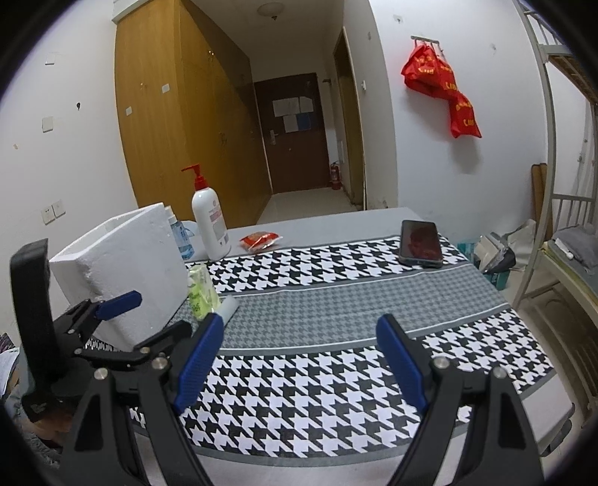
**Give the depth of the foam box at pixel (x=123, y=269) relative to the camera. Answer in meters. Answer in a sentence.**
The scene depth at the foam box at pixel (x=123, y=269) is 0.226 m.

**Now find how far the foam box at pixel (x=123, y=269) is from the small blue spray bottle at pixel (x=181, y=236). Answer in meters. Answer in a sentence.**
In the real scene, the small blue spray bottle at pixel (x=181, y=236) and the foam box at pixel (x=123, y=269) are separated by 0.260 m, point to point.

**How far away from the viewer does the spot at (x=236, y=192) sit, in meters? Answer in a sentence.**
The distance between the lens and the spot at (x=236, y=192) is 2.206 m.

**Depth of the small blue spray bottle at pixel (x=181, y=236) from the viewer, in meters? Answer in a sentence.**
The range from the camera to the small blue spray bottle at pixel (x=181, y=236) is 0.474 m.

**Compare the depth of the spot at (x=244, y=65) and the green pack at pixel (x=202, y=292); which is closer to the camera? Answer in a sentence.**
For the spot at (x=244, y=65) versus the green pack at pixel (x=202, y=292), closer to the camera is the green pack at pixel (x=202, y=292).

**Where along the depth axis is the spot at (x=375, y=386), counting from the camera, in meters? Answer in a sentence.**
The distance between the lens and the spot at (x=375, y=386) is 0.183 m.

